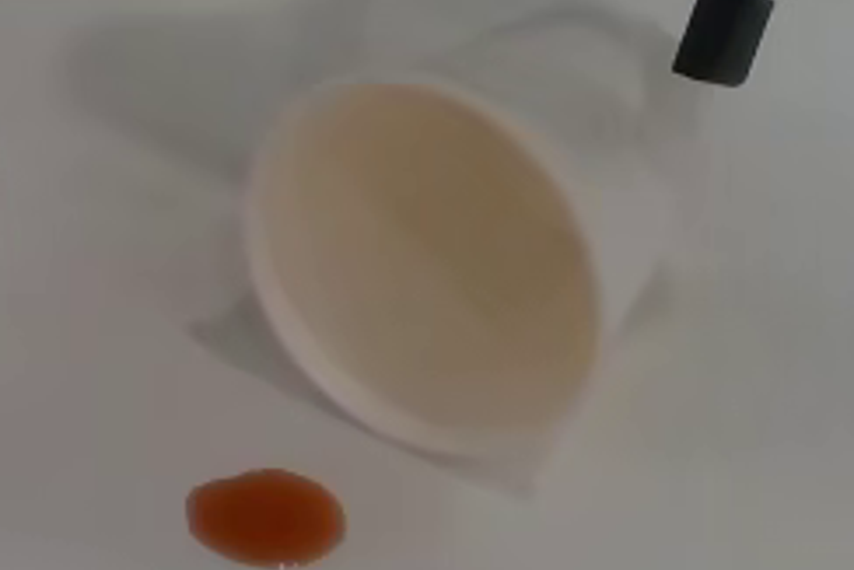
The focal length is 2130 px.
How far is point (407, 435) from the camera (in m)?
0.39
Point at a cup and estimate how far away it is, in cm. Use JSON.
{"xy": [463, 218], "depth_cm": 41.0}
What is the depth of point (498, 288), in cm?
40.6
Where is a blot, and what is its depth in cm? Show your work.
Position in the image: (267, 515)
Edge pixels: (190, 519), (344, 519)
Size in pixels = 344 - 190 = 154 px
True size ≈ 2.7 cm
Depth = focal length * true size / size in pixels = 2130 * 2.7 / 154 = 37.3 cm
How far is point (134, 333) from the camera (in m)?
0.42
